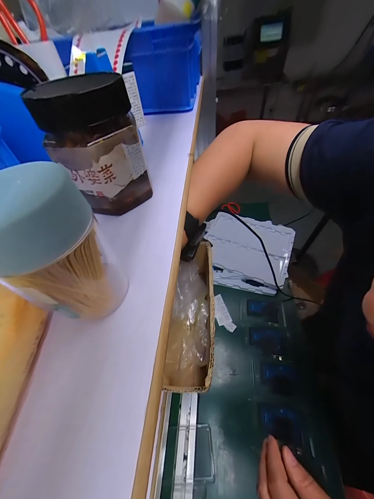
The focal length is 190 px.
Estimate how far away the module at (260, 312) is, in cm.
60.4
